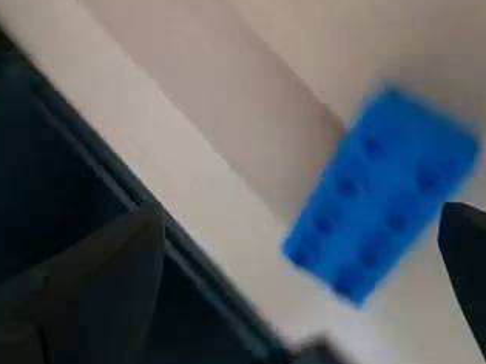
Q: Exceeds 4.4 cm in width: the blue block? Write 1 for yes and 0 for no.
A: 0
